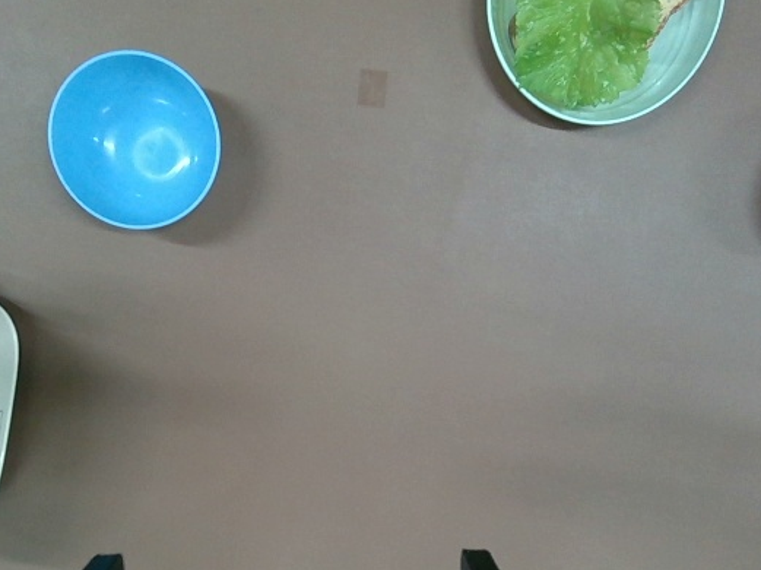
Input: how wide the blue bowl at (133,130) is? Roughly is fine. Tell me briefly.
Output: The width across the blue bowl at (133,130) works out to 13 cm.
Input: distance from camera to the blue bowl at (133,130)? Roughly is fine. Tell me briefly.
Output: The z-distance from the camera to the blue bowl at (133,130) is 48 cm.
